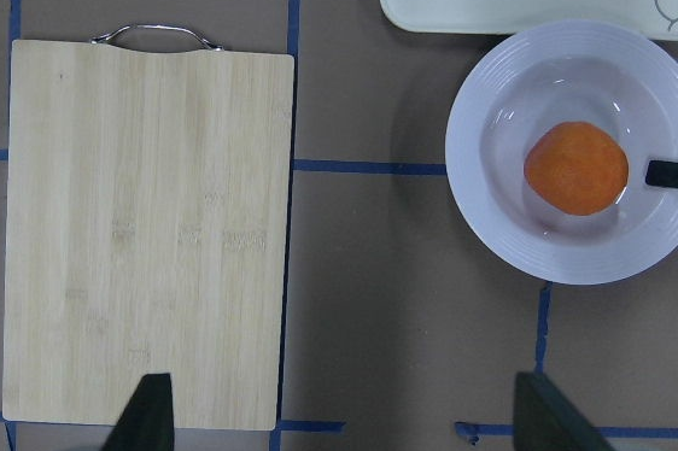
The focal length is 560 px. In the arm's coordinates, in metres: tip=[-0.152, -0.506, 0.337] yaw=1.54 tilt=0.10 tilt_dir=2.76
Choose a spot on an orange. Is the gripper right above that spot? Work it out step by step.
Orange: pixel (577, 169)
Going straight down, the gripper lands at: (299, 245)
Offset right in the picture ≈ 0.224 m
Offset up in the picture ≈ 0.062 m
Picture right, in the arm's axes = (cos(yaw), sin(yaw)) = (cos(1.54), sin(1.54)) = (0.031, 1.000)
Picture up, in the arm's axes = (-sin(yaw), cos(yaw)) = (-1.000, 0.031)
Move = offset right × picture right + offset up × picture up = 0.224 × (0.031, 1.000) + 0.062 × (-1.000, 0.031) = (-0.055, 0.226) m
Goal = tip + move = (-0.152, -0.506) + (-0.055, 0.226) = (-0.207, -0.280) m
Distance to move = √((-0.055)² + 0.226²) = 0.233 m
Lined up (within 0.02 m)? 0.233 ≥ 0.02, so no
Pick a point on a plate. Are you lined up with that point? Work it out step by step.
Plate: pixel (598, 72)
Going straight down, the gripper lands at: (299, 245)
Offset right in the picture ≈ 0.261 m
Offset up in the picture ≈ 0.145 m
Picture right, in the arm's axes = (cos(yaw), sin(yaw)) = (cos(1.54), sin(1.54)) = (0.031, 1.000)
Picture up, in the arm's axes = (-sin(yaw), cos(yaw)) = (-1.000, 0.031)
Move = offset right × picture right + offset up × picture up = 0.261 × (0.031, 1.000) + 0.145 × (-1.000, 0.031) = (-0.137, 0.265) m
Goal = tip + move = (-0.152, -0.506) + (-0.137, 0.265) = (-0.289, -0.241) m
Distance to move = √((-0.137)² + 0.265²) = 0.298 m
Lined up (within 0.02 m)? 0.298 ≥ 0.02, so no
